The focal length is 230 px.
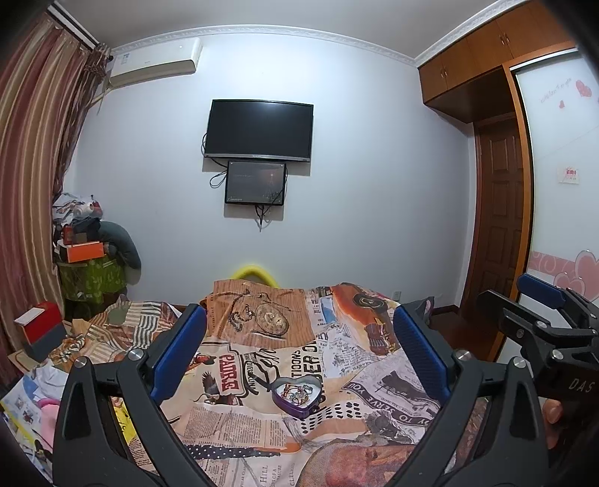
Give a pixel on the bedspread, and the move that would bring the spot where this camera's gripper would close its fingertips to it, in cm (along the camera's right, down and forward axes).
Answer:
[262,423], offset (-6.8, 29.2, 18.3)

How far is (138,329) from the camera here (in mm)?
799

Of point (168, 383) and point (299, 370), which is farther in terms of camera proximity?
point (299, 370)

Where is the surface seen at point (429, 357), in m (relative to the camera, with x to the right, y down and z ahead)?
(0.053, 0.048, 0.075)

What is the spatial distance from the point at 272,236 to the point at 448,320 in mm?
1883

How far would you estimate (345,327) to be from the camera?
0.70 meters

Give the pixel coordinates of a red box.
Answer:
(39, 323)

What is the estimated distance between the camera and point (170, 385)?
0.225ft

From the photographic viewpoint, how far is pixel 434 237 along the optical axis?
1848 millimetres

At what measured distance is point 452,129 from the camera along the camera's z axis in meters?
1.73

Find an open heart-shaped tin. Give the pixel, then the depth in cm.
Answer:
(276, 401), 36.9 cm

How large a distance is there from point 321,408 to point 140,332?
0.88 meters

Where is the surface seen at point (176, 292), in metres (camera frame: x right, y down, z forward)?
(-0.947, 0.387, 1.551)

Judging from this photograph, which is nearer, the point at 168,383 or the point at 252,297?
the point at 168,383

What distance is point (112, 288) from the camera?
46.99 inches

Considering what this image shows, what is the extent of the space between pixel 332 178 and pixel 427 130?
1083 mm

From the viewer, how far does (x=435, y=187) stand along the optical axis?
5.829ft

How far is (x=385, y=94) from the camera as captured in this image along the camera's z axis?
1.58m

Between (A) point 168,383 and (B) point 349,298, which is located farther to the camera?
(B) point 349,298

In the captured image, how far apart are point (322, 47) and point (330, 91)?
0.48m
